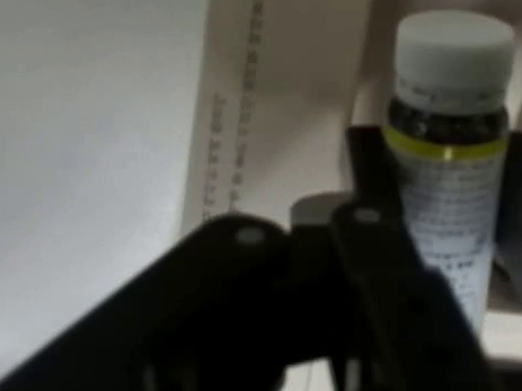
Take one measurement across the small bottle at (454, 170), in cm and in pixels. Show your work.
Actual span ≈ 2.0 cm
Endpoints: (397, 162), (502, 177)
Apparent span = sqrt((502 - 397)^2 + (177 - 162)^2) = 106 px
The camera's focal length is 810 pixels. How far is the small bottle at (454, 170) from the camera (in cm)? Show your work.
Depth = focal length * actual span / apparent span = 810 * 2.0 / 106 = 15.3 cm
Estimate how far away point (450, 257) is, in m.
0.153
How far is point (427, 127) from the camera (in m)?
0.151
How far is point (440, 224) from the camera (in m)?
0.152
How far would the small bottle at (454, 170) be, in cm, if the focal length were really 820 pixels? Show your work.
Depth = focal length * actual span / apparent span = 820 * 2.0 / 106 = 15.5 cm
